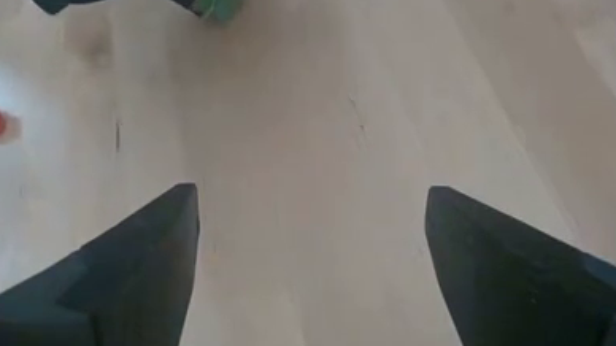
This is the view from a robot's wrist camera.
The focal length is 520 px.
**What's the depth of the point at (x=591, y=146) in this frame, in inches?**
approx. 10 in

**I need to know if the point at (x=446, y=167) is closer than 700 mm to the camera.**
yes

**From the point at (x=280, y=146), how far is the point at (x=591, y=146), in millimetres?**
approx. 164 mm

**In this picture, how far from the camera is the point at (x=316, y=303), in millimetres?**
approx. 275 mm

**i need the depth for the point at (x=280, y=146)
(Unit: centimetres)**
approx. 31 cm

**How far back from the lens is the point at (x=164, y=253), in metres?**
approx. 0.08 m

